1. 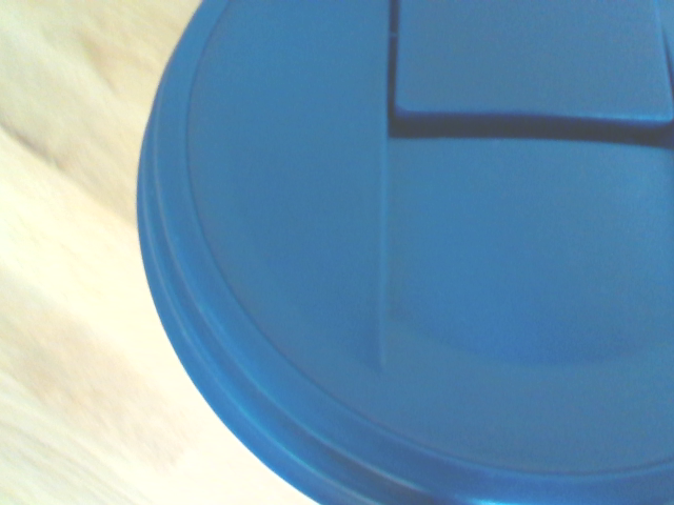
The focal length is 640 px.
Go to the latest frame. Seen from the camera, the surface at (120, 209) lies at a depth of 346 mm.
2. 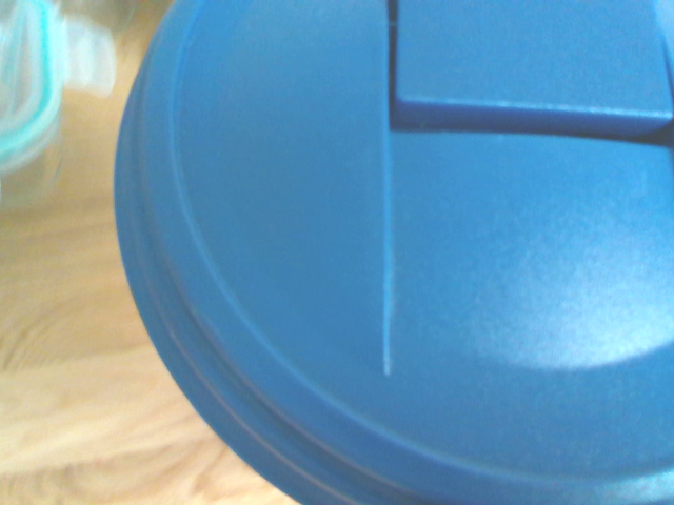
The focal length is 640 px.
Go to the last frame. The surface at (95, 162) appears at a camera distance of 377 mm.
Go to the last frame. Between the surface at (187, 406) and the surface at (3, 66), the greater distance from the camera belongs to the surface at (3, 66).
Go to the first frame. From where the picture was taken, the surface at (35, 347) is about 349 mm away.
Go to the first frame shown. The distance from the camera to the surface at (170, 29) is 343 mm.
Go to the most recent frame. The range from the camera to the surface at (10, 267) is 341 mm.
